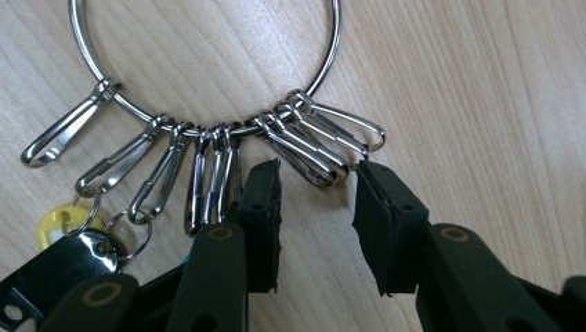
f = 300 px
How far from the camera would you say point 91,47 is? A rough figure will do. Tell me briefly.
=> Roughly 10 cm from the viewpoint.
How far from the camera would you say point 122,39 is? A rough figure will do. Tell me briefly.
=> Roughly 10 cm from the viewpoint.
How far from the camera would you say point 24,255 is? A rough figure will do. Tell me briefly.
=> Roughly 10 cm from the viewpoint.
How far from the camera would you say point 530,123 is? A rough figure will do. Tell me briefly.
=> Roughly 12 cm from the viewpoint.
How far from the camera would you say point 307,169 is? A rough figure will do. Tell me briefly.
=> Roughly 11 cm from the viewpoint.
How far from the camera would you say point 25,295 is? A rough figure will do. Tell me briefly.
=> Roughly 10 cm from the viewpoint.
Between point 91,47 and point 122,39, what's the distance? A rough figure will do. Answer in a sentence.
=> It's about 1 cm.
